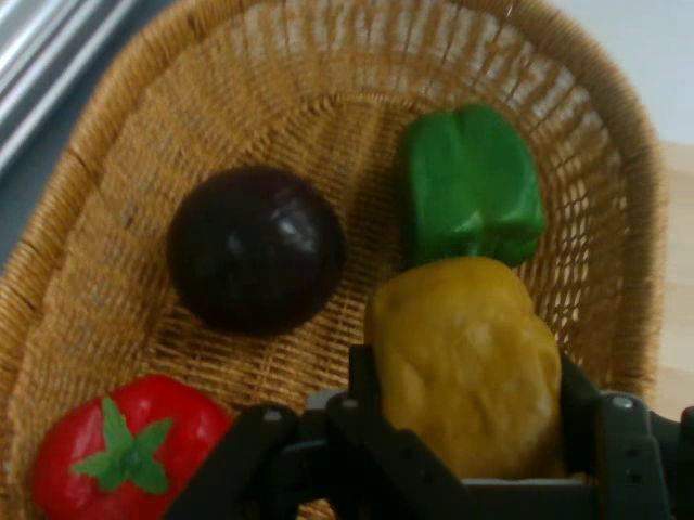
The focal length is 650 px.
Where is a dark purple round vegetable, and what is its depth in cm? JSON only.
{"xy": [255, 250], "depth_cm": 26.9}
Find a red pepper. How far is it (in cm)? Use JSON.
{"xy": [120, 454], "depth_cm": 24.2}
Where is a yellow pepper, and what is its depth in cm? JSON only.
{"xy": [467, 364], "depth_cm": 15.6}
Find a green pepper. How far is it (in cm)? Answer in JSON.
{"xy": [472, 184], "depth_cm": 29.7}
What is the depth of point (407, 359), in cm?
16.1
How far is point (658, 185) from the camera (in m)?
0.287
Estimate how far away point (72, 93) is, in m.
0.393
